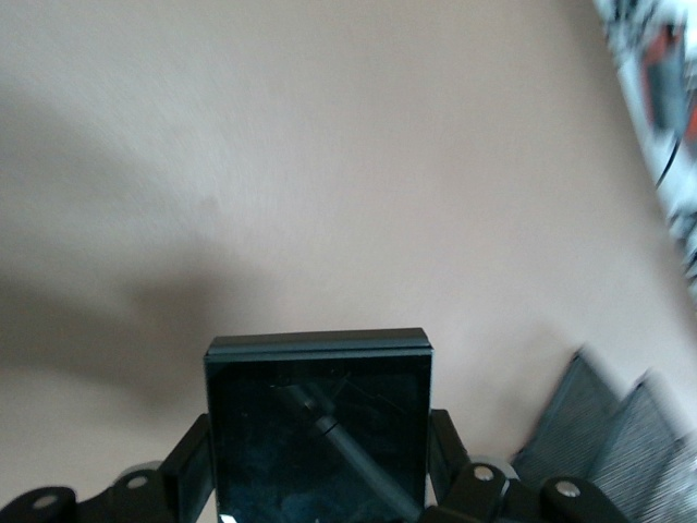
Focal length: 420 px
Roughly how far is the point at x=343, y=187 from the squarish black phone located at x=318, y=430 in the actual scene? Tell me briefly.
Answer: About 0.151 metres.
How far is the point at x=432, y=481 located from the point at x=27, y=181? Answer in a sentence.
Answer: I'd say 0.190 metres.
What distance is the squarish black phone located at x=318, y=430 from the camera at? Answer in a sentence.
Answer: I'd estimate 0.132 metres.
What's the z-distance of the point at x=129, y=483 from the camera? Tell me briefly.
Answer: Estimated at 0.108 metres.
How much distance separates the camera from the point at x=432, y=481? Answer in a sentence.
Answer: The point at x=432, y=481 sits about 0.141 metres away.
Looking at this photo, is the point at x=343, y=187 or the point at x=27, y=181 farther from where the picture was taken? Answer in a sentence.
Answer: It would be the point at x=343, y=187.
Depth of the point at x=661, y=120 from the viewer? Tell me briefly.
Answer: Around 0.422 metres.
